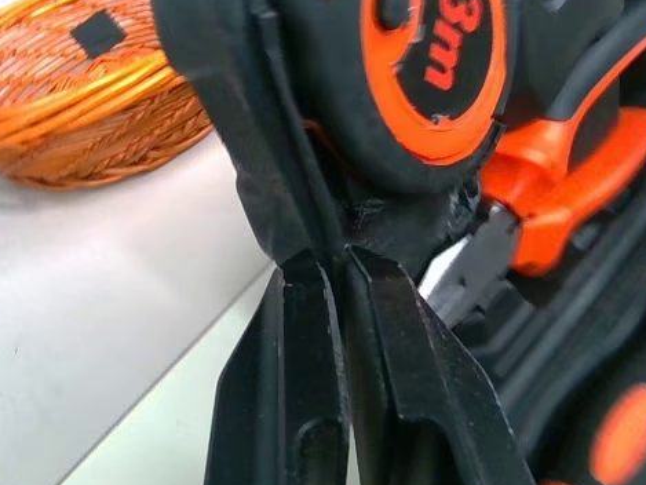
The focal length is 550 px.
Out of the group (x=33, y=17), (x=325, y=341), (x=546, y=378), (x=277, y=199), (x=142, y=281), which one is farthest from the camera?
(x=33, y=17)

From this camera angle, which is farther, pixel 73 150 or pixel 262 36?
pixel 73 150

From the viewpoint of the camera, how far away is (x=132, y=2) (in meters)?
0.396

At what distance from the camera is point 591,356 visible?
141 millimetres

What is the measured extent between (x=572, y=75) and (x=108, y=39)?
1.134 ft

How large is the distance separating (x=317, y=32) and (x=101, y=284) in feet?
0.626

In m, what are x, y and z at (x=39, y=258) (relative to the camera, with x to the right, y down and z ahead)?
(-0.136, 0.008, 0.250)

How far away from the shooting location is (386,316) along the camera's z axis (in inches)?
2.83

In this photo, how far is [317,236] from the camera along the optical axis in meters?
0.088

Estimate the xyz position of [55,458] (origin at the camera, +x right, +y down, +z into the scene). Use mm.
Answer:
(-90, 73, 176)

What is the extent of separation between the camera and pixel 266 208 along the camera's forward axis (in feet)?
0.309

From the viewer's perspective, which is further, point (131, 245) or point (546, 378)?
point (131, 245)

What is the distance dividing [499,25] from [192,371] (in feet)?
0.487

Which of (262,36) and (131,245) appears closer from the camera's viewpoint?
(262,36)

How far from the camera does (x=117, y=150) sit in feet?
0.878

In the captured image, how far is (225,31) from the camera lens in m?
0.068

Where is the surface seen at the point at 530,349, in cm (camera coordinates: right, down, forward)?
(5.1, 2.6, 13.6)

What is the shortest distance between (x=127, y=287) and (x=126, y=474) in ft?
0.272

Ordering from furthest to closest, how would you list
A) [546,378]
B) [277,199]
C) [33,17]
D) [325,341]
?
[33,17] > [546,378] > [277,199] > [325,341]

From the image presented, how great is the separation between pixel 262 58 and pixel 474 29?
0.142 feet

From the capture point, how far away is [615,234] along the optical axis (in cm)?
15.7

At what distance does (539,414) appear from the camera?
13.1 cm

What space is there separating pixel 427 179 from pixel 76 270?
0.637 ft
